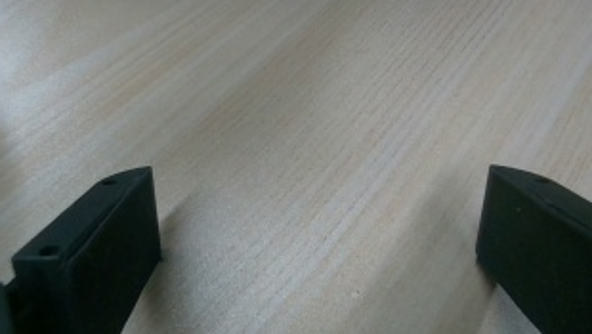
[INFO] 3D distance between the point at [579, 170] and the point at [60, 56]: 162 millimetres
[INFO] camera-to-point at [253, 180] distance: 114 millimetres
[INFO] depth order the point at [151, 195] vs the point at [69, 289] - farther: The point at [151, 195]
